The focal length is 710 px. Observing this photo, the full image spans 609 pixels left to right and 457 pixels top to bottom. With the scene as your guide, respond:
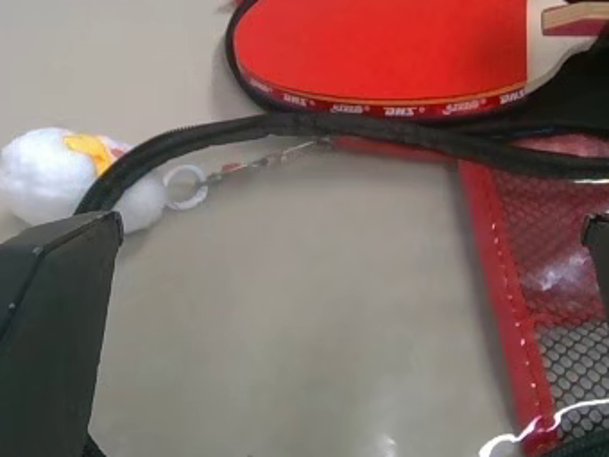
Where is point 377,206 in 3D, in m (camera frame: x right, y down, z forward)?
(0.031, -0.010, 0.298)

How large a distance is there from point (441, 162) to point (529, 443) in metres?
0.127

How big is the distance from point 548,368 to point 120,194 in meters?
0.175

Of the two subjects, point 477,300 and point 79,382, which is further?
point 477,300

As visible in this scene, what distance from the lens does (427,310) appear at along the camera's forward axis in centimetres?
26.2

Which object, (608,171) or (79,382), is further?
(608,171)

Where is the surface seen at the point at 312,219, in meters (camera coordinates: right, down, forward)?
(0.004, -0.005, 0.298)

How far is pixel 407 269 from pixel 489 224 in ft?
0.119

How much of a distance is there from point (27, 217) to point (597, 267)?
9.87 inches

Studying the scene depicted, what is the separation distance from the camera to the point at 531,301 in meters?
0.251

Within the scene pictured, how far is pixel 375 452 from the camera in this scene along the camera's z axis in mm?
233

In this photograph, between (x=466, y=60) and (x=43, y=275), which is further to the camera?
(x=466, y=60)

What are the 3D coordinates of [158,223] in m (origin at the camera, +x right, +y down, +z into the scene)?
(-0.062, -0.003, 0.309)

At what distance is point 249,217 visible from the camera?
304 mm

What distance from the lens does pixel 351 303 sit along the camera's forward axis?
0.884 feet

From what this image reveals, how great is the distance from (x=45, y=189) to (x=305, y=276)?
11.0 centimetres

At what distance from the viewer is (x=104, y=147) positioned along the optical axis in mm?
301

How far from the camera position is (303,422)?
244mm

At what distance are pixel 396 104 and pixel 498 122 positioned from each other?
45 millimetres

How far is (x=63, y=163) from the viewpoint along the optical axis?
287 millimetres

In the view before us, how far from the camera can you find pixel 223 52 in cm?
39.2
